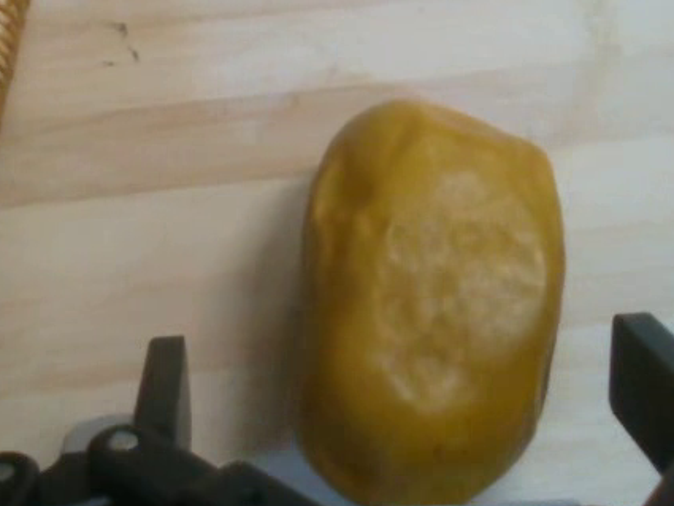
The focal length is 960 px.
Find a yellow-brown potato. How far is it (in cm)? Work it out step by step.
Position in the image: (436, 259)
Edges: (307, 300), (558, 309)
Span in pixels = √((558 - 307)² + (309 - 300)²) = 251 px
Real span ≈ 5.1 cm
Depth = focal length × real span / span in pixels = 960 × 5.1 / 251 = 19.5 cm
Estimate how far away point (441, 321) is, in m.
0.19
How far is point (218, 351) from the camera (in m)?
0.24
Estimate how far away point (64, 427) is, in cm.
23.1
